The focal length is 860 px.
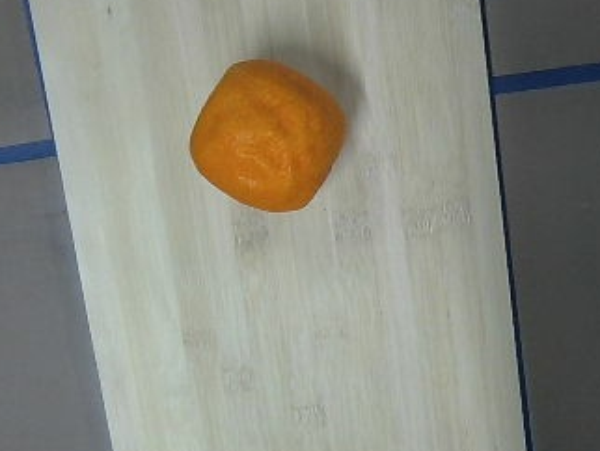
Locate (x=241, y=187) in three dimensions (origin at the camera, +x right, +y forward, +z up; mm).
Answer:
(-28, 417, 18)

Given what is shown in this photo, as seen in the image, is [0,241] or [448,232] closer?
[448,232]

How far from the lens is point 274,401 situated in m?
0.504

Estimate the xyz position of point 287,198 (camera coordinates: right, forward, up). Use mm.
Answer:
(-6, 418, 13)

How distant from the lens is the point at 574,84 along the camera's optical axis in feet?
1.508

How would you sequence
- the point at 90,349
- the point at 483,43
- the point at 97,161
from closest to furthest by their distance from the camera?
the point at 483,43, the point at 97,161, the point at 90,349

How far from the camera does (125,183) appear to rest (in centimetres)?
49.3

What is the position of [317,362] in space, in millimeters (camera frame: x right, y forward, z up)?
(10, 496, -78)

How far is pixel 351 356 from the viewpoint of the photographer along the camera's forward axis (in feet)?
1.616

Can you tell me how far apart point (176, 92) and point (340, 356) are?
0.173 metres

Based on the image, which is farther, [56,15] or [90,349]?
[90,349]

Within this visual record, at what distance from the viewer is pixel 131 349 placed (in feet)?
1.675

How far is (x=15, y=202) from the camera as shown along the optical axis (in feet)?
1.700

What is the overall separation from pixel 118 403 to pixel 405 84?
0.814ft

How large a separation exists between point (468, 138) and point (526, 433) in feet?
0.587

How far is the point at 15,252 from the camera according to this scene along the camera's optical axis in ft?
1.718

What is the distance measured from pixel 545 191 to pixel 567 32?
0.287 feet

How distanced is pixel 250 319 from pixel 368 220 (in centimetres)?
8.8

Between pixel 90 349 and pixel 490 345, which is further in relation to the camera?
pixel 90 349

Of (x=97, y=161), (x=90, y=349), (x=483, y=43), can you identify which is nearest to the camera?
(x=483, y=43)

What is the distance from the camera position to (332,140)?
16.61 inches

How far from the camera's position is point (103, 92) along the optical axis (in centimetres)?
48.6
